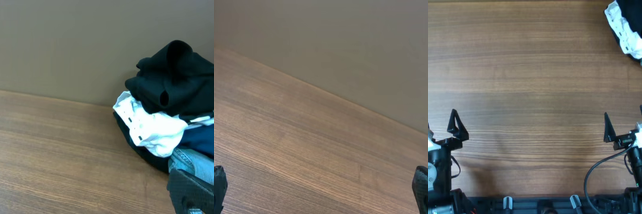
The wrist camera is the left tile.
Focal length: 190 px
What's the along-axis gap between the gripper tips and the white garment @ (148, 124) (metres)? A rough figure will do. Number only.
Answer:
0.26
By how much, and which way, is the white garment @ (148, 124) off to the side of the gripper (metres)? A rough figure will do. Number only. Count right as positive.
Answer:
+0.13
